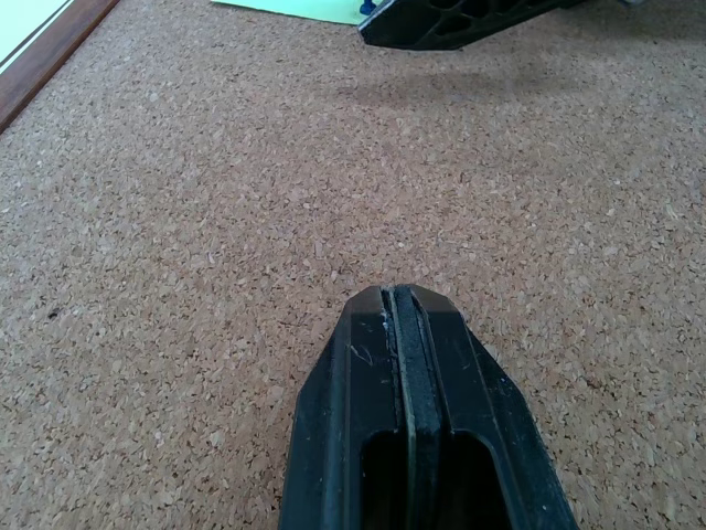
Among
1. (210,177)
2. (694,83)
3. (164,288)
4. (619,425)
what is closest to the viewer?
(619,425)

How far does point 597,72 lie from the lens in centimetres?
15.9

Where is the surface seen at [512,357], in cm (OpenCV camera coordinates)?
(3.8, 2.2, 10.3)

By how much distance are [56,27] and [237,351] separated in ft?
0.57

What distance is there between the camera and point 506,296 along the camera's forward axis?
0.11 m

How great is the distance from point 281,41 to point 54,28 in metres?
0.10

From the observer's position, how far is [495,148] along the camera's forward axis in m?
0.14

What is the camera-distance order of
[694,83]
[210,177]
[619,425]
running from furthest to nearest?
[694,83], [210,177], [619,425]

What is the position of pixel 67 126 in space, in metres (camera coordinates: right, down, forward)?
(-0.100, -0.049, 0.151)

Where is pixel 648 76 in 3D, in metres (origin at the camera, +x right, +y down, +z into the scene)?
(0.109, -0.070, 0.157)

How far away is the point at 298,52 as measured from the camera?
167 millimetres

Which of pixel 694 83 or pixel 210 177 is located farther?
pixel 694 83

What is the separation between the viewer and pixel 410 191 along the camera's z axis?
0.13m

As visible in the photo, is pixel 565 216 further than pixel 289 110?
No

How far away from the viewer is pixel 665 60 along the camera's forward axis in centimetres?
16.3

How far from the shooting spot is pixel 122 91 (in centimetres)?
16.0

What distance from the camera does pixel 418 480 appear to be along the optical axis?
0.199 ft

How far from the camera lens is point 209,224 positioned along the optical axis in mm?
125

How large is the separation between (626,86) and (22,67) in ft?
0.75

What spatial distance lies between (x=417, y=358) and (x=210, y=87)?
135 mm

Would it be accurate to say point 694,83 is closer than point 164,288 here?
No

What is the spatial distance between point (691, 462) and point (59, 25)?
10.18 inches
